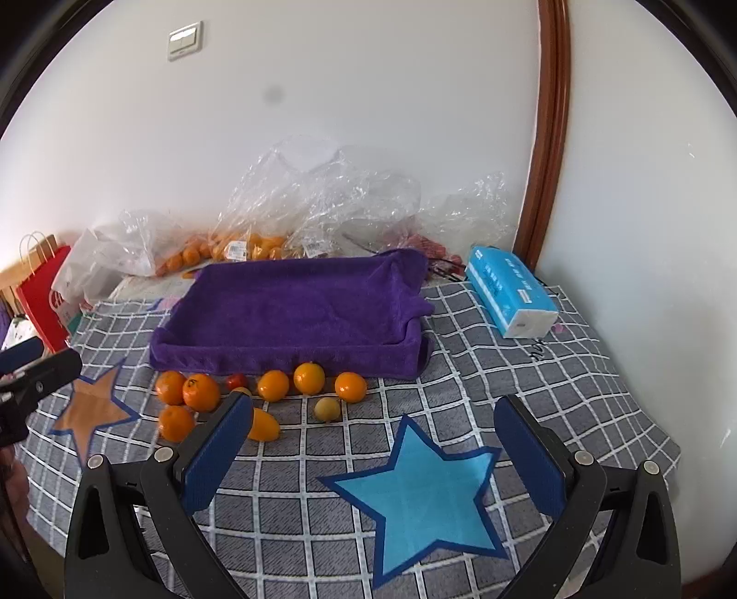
Checking the blue tissue pack near column 509, row 295 against the purple towel near column 286, row 357, the farther from the camera turns out to be the blue tissue pack.
Out of the spot at pixel column 441, row 151 and the small red fruit near column 236, row 381, closest to the camera is the small red fruit near column 236, row 381.
The depth of the spot at pixel column 615, row 314 is thirty-eight centimetres.
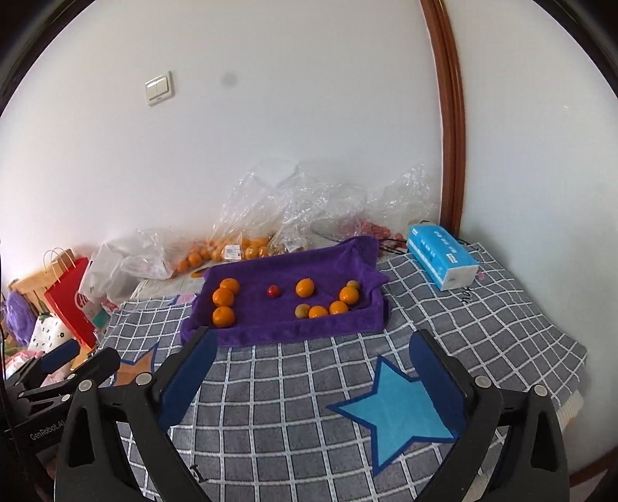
Checking the purple towel-lined tray near column 270, row 332 against the spot at pixel column 145, row 382, the farther from the camera turns out to be the purple towel-lined tray near column 270, row 332.
Out of the spot at pixel column 308, row 428 and the lone orange near column 304, row 288, closest to the camera is the spot at pixel column 308, row 428.
The depth of the small red fruit near column 273, row 292 is forty-five centimetres.
